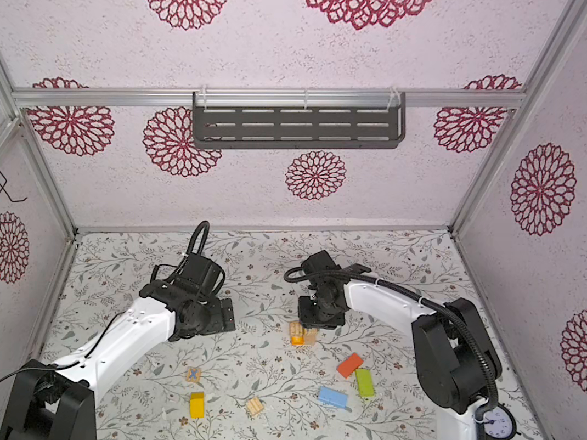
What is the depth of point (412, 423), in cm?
87.3
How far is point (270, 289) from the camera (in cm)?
110.3
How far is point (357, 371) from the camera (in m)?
0.95
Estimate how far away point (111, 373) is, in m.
0.51
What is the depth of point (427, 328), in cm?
53.8
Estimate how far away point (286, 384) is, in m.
0.93
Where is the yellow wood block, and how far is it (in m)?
(197, 401), 0.884 m
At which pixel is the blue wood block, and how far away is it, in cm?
(327, 395), 90.2 cm
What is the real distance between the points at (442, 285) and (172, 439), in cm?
79.5
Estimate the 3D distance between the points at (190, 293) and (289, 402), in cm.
41.3
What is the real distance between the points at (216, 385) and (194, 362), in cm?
7.9
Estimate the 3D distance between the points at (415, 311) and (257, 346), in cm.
47.5
